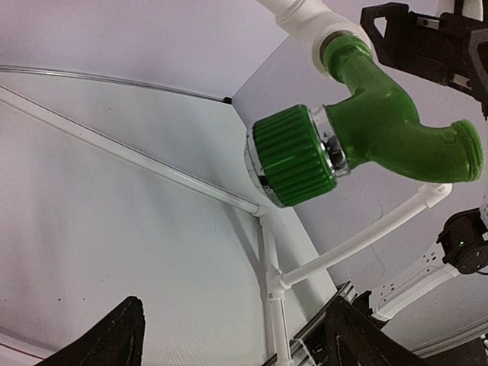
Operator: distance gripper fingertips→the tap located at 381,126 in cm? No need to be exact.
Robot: Roughly 9 cm.
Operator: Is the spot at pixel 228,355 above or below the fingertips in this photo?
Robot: Below.
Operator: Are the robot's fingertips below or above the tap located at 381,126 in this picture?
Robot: Below.
